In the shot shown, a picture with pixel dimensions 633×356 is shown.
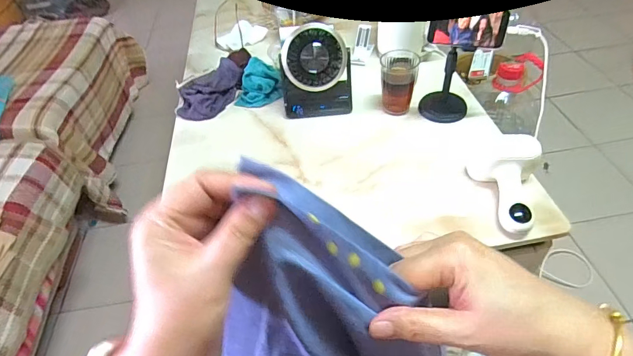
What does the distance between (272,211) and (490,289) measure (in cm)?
14.0

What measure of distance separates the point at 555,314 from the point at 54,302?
1.249 metres

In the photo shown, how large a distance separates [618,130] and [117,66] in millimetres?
2011

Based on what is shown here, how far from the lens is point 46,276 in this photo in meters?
0.935

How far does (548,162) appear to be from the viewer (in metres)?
1.375

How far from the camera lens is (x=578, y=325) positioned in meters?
0.229

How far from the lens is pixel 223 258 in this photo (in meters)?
0.227

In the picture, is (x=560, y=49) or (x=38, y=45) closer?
(x=38, y=45)

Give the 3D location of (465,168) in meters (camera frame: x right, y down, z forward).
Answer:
(0.297, -0.019, 0.786)

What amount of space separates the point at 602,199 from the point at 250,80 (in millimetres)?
1202

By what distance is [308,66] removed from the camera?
34.71 inches

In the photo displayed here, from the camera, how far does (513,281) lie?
0.239 meters

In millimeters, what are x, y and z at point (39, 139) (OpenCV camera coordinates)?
(-795, -110, 1127)

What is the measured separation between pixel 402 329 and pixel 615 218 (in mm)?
1388

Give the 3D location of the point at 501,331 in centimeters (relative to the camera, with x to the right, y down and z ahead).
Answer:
(10.9, 9.1, 23.3)

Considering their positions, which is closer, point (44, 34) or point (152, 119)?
point (44, 34)

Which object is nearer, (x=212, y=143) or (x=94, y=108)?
(x=212, y=143)

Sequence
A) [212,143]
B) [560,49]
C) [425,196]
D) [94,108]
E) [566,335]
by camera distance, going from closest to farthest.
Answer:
1. [566,335]
2. [425,196]
3. [212,143]
4. [94,108]
5. [560,49]

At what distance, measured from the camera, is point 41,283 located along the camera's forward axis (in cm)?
91.6

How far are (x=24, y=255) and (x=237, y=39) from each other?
0.808m

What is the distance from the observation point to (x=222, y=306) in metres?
0.230

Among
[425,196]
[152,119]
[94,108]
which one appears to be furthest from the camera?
[152,119]

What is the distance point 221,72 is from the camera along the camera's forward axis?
103.0 centimetres
